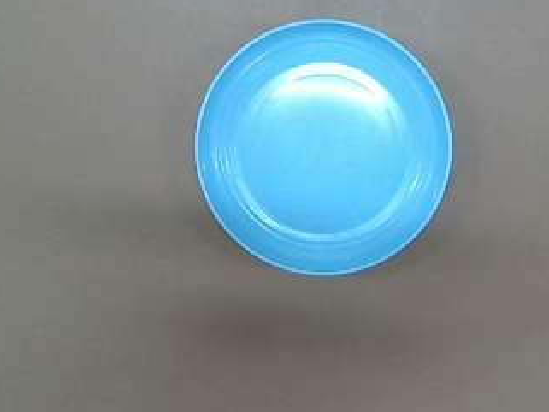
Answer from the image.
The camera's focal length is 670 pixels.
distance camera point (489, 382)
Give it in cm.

Approximately 55.6 cm.

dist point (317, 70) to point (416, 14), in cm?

Approximately 9.0 cm.

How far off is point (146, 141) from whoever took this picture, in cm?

Approximately 54.3 cm.

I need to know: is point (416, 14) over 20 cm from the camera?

Yes.

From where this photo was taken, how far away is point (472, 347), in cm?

Approximately 55.2 cm.

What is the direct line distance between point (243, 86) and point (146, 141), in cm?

Approximately 9.1 cm.

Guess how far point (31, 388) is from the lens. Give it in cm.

Approximately 58.5 cm.

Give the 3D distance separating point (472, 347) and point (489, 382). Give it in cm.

Approximately 3.5 cm.

